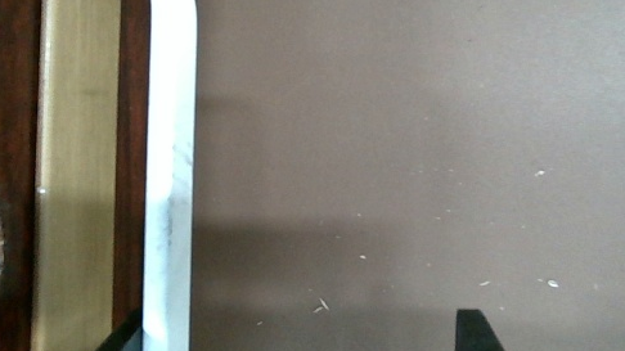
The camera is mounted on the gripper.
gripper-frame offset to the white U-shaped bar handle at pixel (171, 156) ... left 3.4 cm / up 6.2 cm / back 2.7 cm
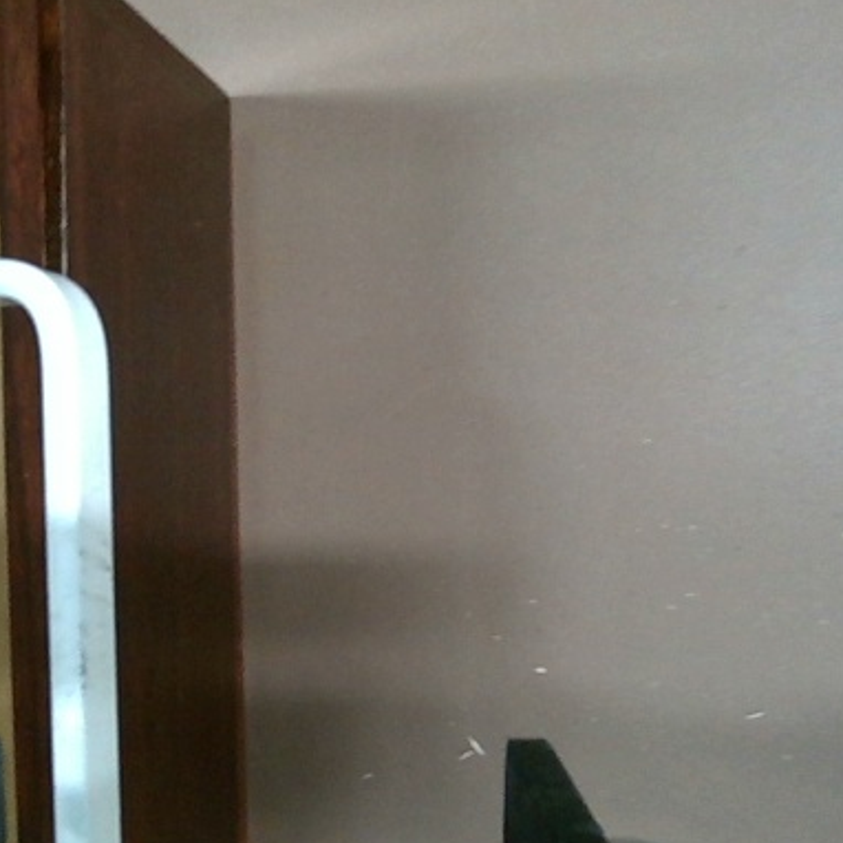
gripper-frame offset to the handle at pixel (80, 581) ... left 3.2 cm / up 4.0 cm / back 0.3 cm
